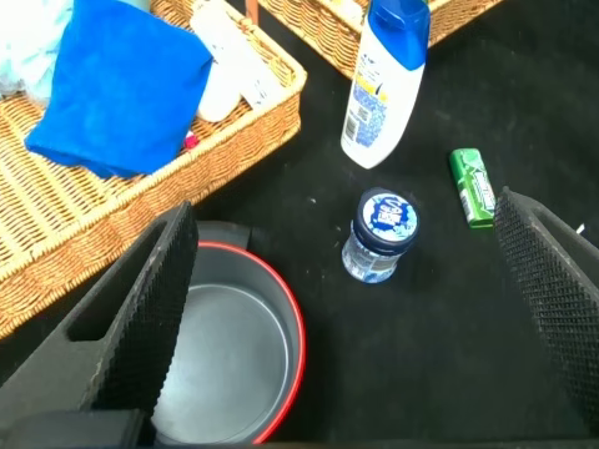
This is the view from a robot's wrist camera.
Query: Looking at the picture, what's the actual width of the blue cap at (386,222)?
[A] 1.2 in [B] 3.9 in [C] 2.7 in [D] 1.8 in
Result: D
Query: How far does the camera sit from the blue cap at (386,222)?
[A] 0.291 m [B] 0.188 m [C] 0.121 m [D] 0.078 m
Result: A
